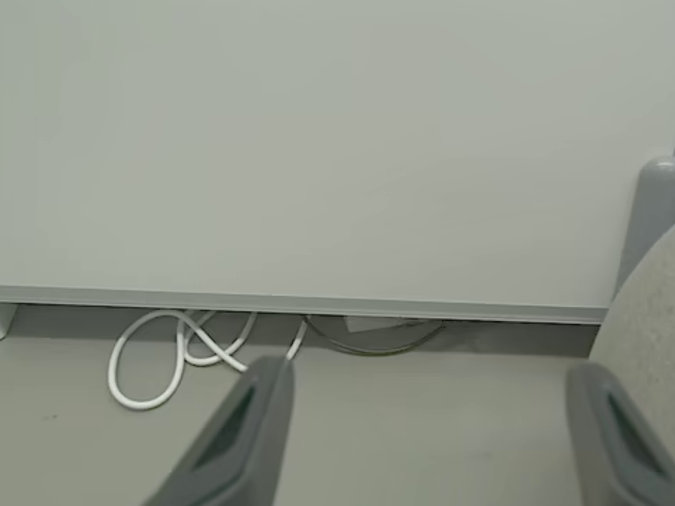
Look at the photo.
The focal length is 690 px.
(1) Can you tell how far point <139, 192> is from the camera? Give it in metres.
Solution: 0.671 m
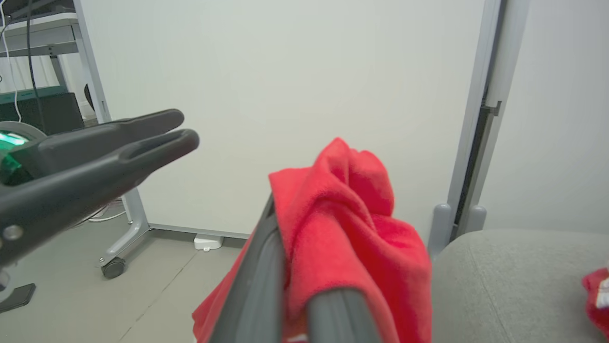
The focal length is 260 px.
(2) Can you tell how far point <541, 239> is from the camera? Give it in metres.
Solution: 0.363 m
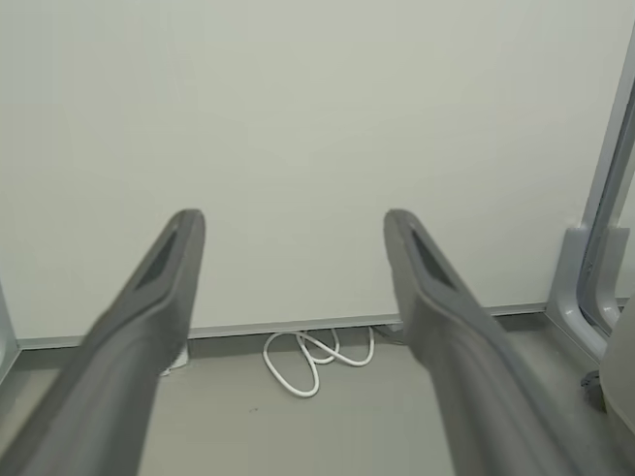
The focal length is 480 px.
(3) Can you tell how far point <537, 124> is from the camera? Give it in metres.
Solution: 0.716 m
